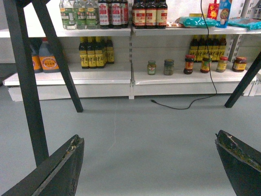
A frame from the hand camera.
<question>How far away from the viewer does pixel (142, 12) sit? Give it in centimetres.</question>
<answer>104.0 centimetres.</answer>
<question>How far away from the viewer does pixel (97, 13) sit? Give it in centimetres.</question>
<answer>108.9 centimetres.</answer>
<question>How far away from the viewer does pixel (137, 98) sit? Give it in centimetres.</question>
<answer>127.7 centimetres.</answer>
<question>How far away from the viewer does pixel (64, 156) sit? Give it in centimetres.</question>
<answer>7.9 centimetres.</answer>
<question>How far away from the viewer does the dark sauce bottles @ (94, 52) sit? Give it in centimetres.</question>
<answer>128.5 centimetres.</answer>
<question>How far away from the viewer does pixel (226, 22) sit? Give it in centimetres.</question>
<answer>108.8 centimetres.</answer>
